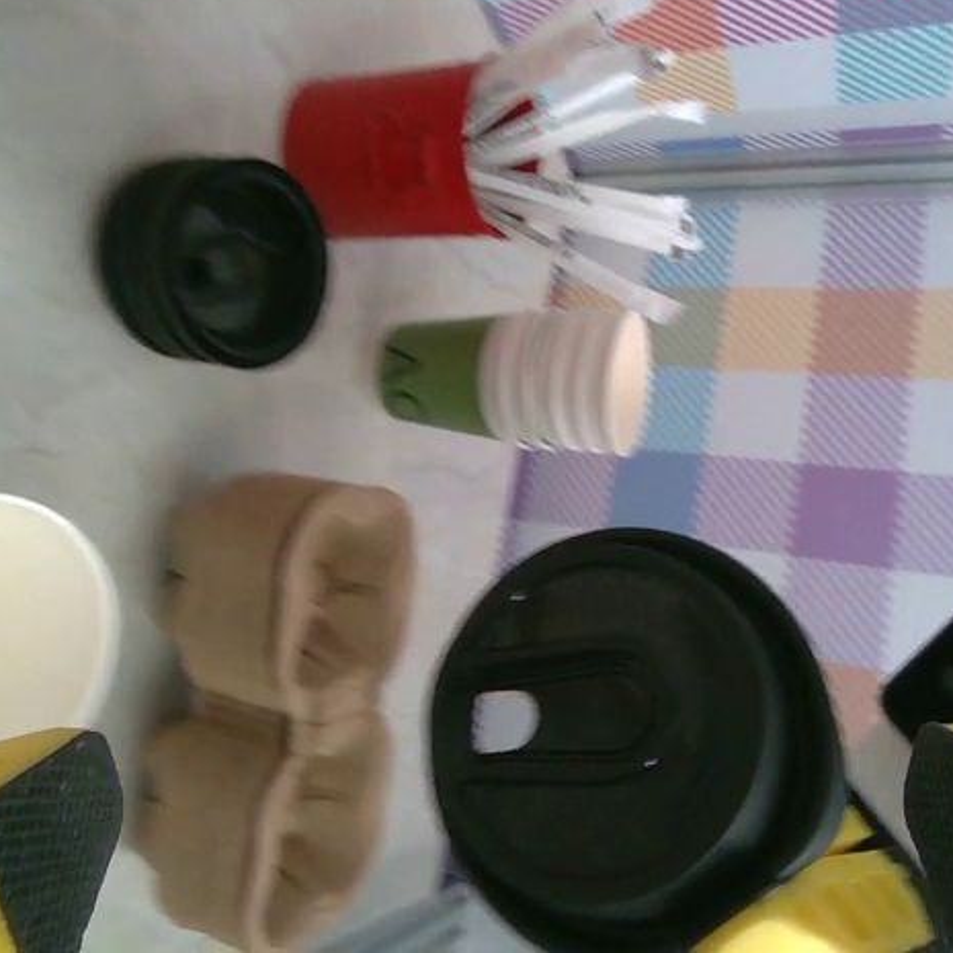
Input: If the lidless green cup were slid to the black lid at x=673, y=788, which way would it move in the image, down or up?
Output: down
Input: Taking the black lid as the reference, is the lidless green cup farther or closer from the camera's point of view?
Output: farther
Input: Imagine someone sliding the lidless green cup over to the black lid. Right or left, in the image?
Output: right
